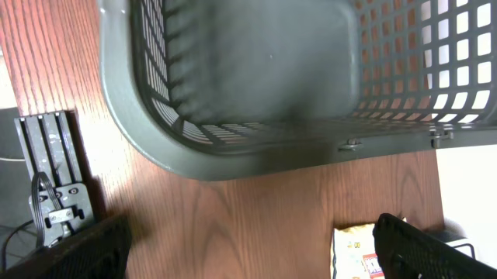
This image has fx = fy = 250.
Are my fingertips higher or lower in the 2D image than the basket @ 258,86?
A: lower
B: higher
A
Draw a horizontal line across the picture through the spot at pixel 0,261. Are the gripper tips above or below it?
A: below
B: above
B
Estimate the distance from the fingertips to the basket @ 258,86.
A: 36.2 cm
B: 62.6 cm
A
